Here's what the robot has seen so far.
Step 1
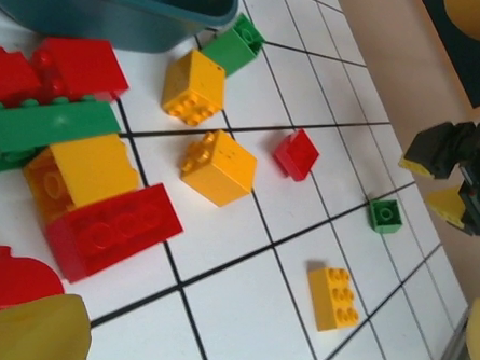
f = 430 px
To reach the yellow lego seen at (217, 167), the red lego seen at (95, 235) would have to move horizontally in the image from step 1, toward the right.
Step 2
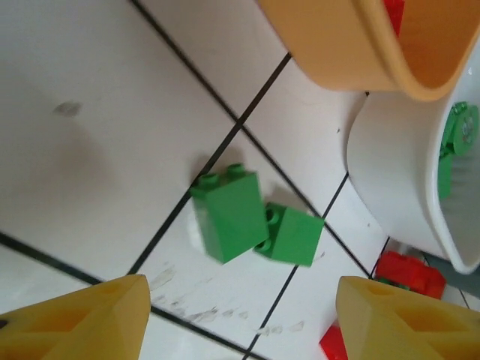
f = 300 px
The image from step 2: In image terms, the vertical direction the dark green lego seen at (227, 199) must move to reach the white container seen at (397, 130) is up.
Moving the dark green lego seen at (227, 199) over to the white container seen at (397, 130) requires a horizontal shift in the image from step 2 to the right.
